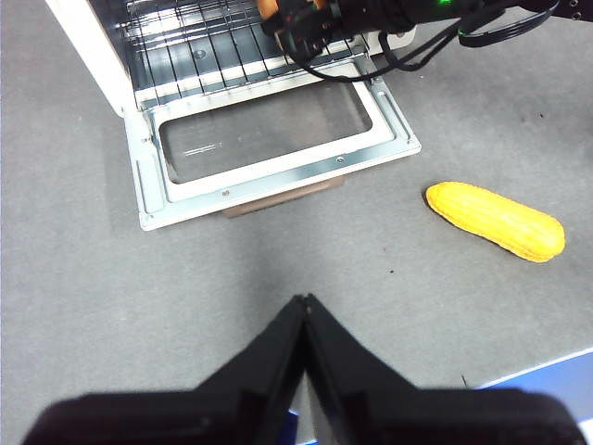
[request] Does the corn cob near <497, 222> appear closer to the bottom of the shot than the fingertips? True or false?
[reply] False
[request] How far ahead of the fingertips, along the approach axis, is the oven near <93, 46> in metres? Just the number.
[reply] 0.330
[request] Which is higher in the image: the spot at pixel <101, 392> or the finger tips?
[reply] The finger tips
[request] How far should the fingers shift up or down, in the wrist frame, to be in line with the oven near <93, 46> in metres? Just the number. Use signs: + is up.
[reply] +0.087
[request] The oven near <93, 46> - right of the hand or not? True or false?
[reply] False
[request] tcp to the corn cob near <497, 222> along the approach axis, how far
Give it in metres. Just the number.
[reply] 0.277
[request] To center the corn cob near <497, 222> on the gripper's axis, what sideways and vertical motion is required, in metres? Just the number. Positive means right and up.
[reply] +0.186, -0.071
